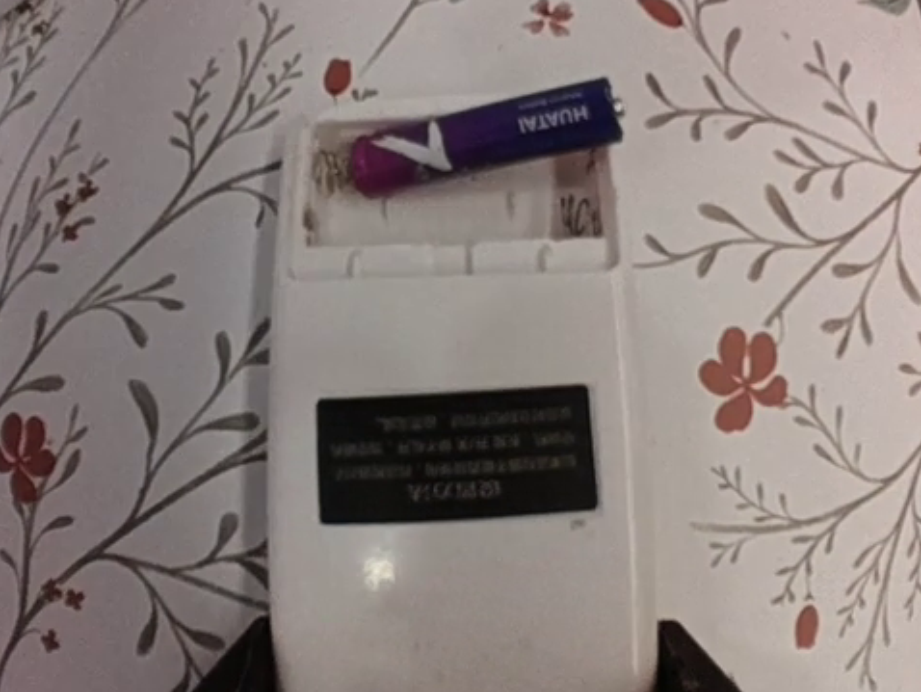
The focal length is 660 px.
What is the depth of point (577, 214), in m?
0.100
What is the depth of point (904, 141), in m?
0.126
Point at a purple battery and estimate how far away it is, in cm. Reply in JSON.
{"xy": [569, 118], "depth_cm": 9.6}
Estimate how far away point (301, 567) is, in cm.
8.2
